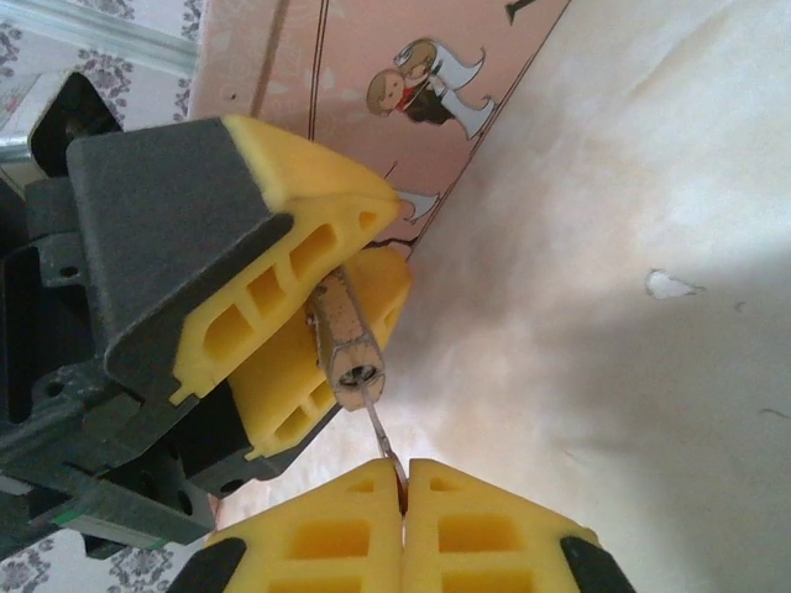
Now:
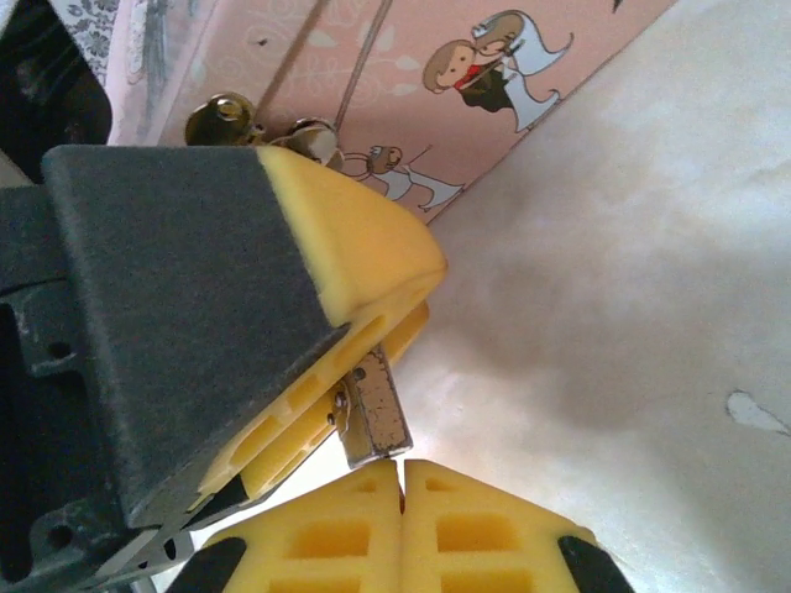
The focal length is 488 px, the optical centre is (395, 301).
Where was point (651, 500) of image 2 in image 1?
[607, 396]
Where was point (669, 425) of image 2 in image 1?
[609, 322]
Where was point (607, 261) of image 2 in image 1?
[546, 202]
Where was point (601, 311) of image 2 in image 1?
[547, 245]
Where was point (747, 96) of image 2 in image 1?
[618, 35]
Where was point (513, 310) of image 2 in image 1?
[487, 272]
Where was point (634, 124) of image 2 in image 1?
[549, 87]
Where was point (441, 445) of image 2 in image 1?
[449, 413]
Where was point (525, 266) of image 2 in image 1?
[491, 231]
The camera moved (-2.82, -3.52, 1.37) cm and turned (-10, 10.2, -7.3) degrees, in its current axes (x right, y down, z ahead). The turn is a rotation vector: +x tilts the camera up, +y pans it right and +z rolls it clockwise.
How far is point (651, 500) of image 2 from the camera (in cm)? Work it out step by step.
In image 1: (607, 396)
Lens distortion: small
Corrected for the turn = (607, 396) rotated by (10, -10.2, 7.3) degrees = (500, 326)
Parallax in y = 326 - 500 = -174 px
Pixels from centre = 326 - 301 = 25 px
Depth = (focal length * move down - pixels from centre * move ahead) / parallax = (488 * (-3.52) - 25 * 1.37) / (-174) = (-1717.76 - 34.25) / (-174) = -1752.01 / (-174) = 10.1 cm
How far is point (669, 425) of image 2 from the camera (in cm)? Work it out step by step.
In image 1: (609, 322)
Lens distortion: small
Corrected for the turn = (609, 322) rotated by (10, -10.2, 7.3) degrees = (514, 258)
Parallax in y = 258 - 425 = -167 px
Pixels from centre = 258 - 301 = -43 px
Depth = (focal length * move down - pixels from centre * move ahead) / parallax = (488 * (-3.52) - (-43) * 1.37) / (-167) = (-1717.76 - (-58.91)) / (-167) = -1658.85 / (-167) = 9.9 cm
